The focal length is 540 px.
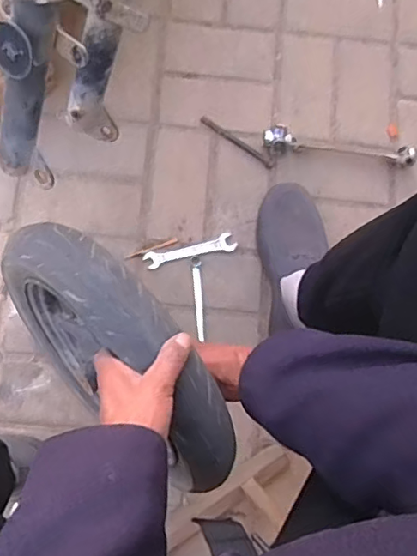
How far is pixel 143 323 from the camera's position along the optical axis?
465 millimetres

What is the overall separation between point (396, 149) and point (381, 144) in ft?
0.087

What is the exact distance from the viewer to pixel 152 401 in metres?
0.416

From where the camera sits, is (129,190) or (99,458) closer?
(99,458)

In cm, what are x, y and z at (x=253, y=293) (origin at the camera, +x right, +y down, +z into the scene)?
(6.8, 2.8, 88.1)

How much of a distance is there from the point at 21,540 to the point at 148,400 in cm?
13.6

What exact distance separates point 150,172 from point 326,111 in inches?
13.02

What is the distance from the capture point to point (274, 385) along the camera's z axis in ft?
1.499

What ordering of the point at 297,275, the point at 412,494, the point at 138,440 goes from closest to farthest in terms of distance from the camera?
the point at 412,494 < the point at 138,440 < the point at 297,275

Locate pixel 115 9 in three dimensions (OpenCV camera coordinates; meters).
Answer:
(-0.095, -0.265, 0.534)

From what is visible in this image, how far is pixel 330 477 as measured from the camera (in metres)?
0.424

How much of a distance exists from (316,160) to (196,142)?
20.3 cm

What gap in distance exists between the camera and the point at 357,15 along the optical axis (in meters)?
1.022

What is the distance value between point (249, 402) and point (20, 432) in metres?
0.455

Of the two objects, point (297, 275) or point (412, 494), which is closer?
point (412, 494)

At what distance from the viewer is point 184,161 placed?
2.973ft

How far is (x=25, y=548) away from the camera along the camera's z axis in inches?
12.48

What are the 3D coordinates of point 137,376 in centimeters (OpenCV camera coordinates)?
(-6.2, 8.4, 44.5)

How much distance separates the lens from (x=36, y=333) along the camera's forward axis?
723mm

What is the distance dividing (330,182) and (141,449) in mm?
680

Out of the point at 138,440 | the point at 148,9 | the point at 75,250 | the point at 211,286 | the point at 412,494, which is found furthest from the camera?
the point at 148,9

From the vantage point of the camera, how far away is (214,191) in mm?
903

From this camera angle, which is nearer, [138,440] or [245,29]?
[138,440]
